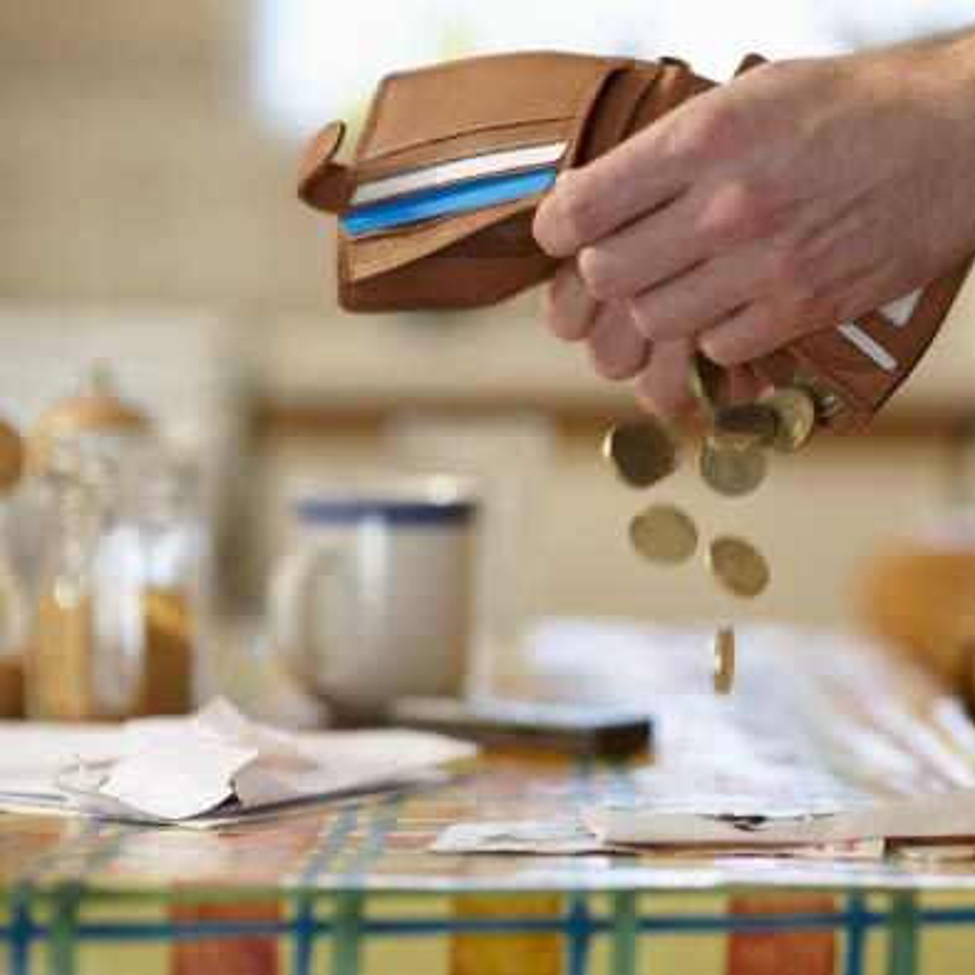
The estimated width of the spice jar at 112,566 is 6.3 centimeters.
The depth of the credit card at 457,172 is 101.7 centimeters.
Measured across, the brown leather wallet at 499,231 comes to 9.2 centimeters.
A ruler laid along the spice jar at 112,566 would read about 13.3 centimeters.
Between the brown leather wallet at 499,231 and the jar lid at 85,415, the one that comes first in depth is the brown leather wallet.
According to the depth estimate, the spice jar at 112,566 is 114.3 centimeters from the camera.
